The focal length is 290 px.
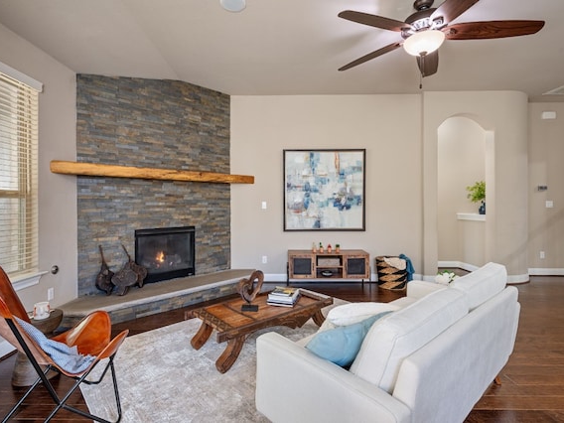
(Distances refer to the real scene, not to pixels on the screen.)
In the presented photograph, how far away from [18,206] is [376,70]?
4193 millimetres

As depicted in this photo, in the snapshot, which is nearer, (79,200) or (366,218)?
(79,200)

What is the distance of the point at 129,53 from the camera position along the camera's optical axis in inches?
121

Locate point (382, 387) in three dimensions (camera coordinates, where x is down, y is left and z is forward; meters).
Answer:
(0.68, -0.39, 1.14)

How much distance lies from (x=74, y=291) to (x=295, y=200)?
3.10 metres

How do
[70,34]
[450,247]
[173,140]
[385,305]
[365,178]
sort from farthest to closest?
[450,247] > [365,178] > [173,140] > [70,34] > [385,305]

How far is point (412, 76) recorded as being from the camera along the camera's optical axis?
3.94m

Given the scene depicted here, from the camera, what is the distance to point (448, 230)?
18.6 ft

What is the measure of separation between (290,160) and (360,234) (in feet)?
5.32

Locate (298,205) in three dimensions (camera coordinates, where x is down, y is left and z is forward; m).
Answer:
(-0.10, -0.25, 4.64)

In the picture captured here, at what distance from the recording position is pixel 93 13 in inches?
95.3

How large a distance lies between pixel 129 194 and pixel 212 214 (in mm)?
1201

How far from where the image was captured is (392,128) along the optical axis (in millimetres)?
4668

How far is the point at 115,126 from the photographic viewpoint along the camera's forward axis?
3489 millimetres

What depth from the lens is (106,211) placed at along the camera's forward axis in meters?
3.44

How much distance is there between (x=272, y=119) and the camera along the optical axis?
464cm

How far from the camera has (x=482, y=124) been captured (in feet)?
15.6

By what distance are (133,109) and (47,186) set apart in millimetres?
1336

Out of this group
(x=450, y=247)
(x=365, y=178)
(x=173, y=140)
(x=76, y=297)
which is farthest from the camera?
(x=450, y=247)

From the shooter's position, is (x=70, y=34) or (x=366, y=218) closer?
(x=70, y=34)

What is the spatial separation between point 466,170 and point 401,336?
5.52 meters

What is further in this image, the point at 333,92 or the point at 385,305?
the point at 333,92

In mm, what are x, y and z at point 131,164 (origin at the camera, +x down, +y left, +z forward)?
(-587, 1872, 3586)
